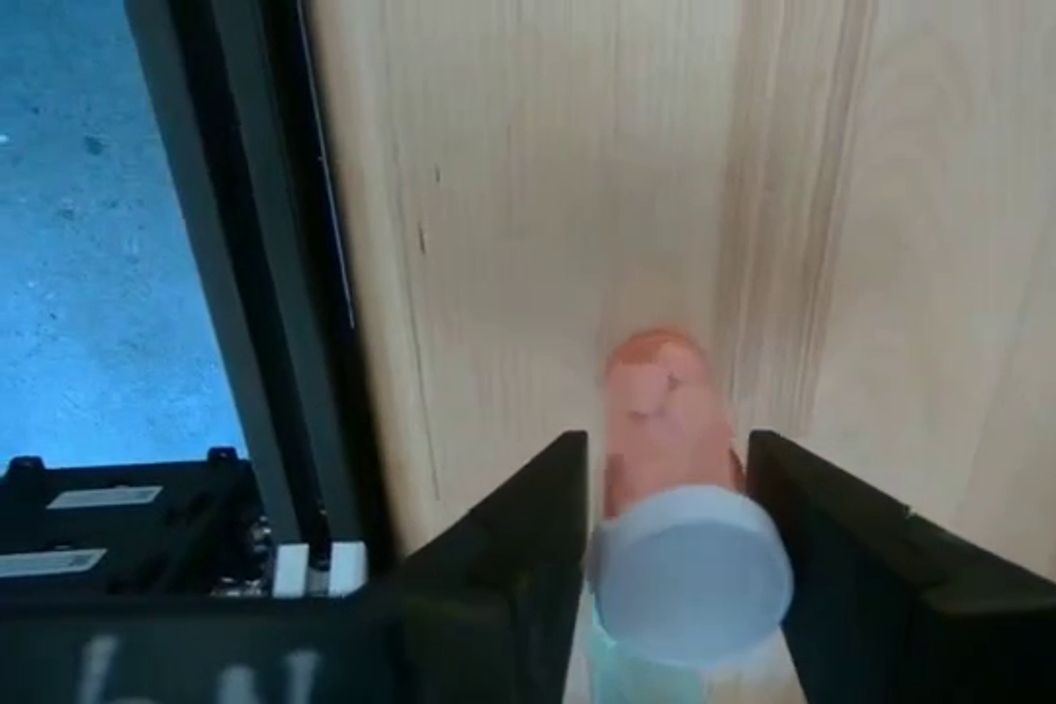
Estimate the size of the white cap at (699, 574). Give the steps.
Physical size ~ 2.5 cm
Edges: (596, 609), (782, 547)
Size in pixels = sqrt((782 - 596)**2 + (609 - 547)**2) = 196 px
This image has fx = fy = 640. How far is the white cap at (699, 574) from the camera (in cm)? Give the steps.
Distance from the camera = focal length * physical size / size in pixels = 640 * 2.5 / 196 = 8.2 cm
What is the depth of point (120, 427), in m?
0.997
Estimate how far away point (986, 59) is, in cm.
11.7
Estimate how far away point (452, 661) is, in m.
0.042
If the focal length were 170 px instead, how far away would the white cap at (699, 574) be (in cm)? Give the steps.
Distance from the camera = focal length * physical size / size in pixels = 170 * 2.5 / 196 = 2.2 cm
